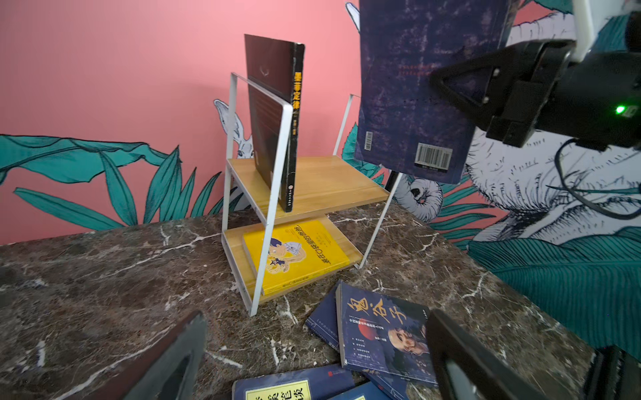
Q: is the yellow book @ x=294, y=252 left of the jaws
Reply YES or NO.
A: YES.
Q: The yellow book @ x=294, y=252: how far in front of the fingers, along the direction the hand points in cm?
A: ~33.3cm.
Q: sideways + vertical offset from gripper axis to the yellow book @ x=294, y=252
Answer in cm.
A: Left 3.7cm and down 24.9cm.
